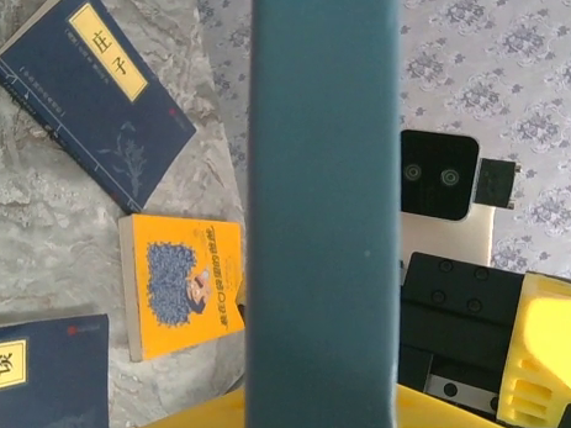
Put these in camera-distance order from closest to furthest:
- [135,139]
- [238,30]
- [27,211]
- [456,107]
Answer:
[27,211] < [135,139] < [456,107] < [238,30]

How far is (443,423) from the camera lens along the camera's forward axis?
0.228 feet

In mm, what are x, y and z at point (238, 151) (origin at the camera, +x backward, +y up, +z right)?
(-742, 95, -70)

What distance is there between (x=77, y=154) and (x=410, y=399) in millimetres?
427

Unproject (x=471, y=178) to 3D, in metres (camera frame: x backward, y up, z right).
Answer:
(-0.224, 0.017, 0.088)

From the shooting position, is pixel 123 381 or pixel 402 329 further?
pixel 123 381

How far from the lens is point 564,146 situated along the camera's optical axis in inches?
24.59

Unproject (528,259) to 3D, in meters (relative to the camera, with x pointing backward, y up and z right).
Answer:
(-0.662, -0.064, 0.343)

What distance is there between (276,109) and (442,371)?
0.196 metres

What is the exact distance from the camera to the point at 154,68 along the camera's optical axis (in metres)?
0.586

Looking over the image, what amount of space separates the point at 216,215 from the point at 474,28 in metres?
0.429

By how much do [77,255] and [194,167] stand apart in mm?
228

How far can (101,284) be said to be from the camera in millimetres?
452

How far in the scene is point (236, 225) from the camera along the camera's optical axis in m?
0.664

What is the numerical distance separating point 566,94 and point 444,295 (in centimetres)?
53.5

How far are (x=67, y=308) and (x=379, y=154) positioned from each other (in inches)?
16.55

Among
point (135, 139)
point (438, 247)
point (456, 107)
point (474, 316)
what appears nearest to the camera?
point (474, 316)

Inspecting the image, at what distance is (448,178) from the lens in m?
0.228

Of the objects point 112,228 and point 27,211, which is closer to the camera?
point 27,211

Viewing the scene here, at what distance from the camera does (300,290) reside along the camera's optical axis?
0.160 ft

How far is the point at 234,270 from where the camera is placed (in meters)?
0.646

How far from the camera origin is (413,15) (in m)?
0.668
